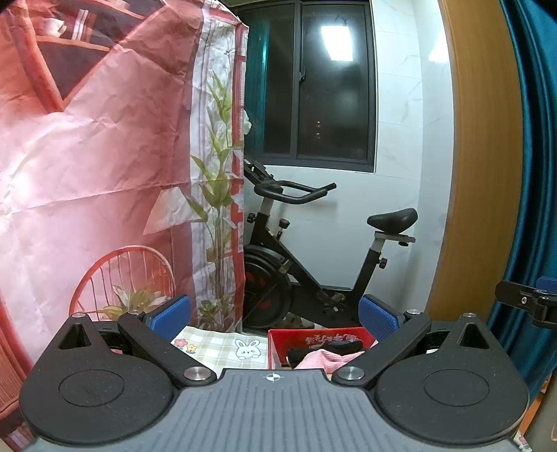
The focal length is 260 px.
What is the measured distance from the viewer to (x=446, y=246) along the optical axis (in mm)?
781

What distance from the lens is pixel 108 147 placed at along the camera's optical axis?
0.481 m

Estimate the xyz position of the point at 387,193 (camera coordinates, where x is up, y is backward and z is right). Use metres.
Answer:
(0.239, -1.371, 0.647)

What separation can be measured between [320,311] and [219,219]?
74.6 cm

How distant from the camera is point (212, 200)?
967 mm

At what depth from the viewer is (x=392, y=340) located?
74mm

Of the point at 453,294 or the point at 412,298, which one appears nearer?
the point at 453,294

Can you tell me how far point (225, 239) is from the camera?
1.091 metres

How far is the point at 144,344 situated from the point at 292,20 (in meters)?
2.056

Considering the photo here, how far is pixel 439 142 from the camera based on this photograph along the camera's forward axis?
0.960m

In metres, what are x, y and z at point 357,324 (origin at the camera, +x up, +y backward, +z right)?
(-0.484, -1.302, 0.451)

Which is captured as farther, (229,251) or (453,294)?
(229,251)

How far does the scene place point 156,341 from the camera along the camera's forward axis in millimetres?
73

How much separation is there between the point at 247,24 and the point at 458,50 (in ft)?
5.324

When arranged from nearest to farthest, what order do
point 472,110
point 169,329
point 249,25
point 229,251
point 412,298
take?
point 169,329 < point 472,110 < point 229,251 < point 412,298 < point 249,25

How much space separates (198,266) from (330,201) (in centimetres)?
88.3

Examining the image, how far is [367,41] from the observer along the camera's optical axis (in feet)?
4.044
